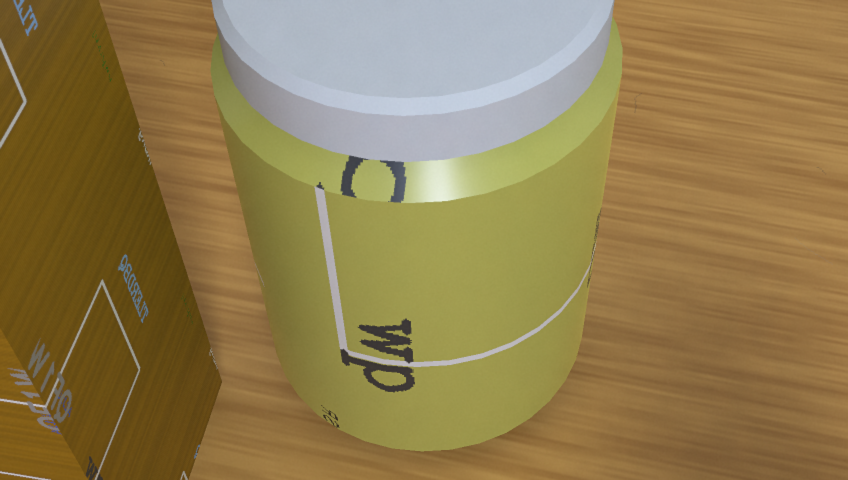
For this image, determine the depth of the spot at pixel (610, 367). 0.282 meters.
Give me the range from the camera to the spot at pixel (301, 165). 0.195 meters.
For this image, determine the depth of the spot at pixel (189, 321). 0.251 meters.
How far are the spot at pixel (610, 367) and the spot at pixel (788, 250) from each other? 0.064 meters.
How far away does the spot at pixel (788, 250) sit from the point where this was shot? 0.304 meters.
Do you think the spot at pixel (298, 337) or the spot at pixel (539, 110) is closer to the camera? The spot at pixel (539, 110).
